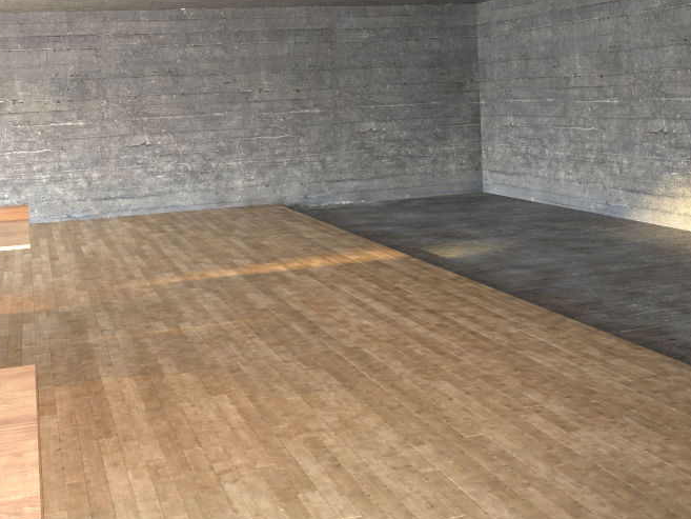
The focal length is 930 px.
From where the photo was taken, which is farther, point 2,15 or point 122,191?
point 122,191

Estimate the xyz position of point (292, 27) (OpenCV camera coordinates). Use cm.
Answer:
(-68, -297, 1170)

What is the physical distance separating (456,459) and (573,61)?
25.5 feet

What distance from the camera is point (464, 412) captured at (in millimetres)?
4164

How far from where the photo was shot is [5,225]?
17.3ft

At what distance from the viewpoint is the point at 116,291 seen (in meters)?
6.99

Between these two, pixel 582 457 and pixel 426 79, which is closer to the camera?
pixel 582 457

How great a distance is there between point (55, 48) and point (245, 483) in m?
8.58

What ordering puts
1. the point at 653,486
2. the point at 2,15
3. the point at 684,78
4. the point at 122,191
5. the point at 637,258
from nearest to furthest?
1. the point at 653,486
2. the point at 637,258
3. the point at 684,78
4. the point at 2,15
5. the point at 122,191

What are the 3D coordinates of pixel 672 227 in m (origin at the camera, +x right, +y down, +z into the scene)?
(3.21, -0.32, 9.25)

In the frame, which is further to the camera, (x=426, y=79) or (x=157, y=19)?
(x=426, y=79)

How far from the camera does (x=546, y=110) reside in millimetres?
11159

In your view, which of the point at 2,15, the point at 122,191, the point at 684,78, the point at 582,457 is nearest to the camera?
the point at 582,457

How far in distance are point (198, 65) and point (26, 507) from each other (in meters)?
10.2

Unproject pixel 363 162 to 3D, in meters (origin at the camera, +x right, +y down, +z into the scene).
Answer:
(0.24, -1.29, 12.31)

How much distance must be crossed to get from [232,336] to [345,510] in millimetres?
2419

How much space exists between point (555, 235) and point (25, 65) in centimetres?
638

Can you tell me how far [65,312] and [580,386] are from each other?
3569 millimetres

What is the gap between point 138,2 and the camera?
1017 cm

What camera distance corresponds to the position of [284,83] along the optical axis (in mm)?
11783

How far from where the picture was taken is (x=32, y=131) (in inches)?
428

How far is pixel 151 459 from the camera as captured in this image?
3.77 meters

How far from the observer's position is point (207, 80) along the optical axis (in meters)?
11.5
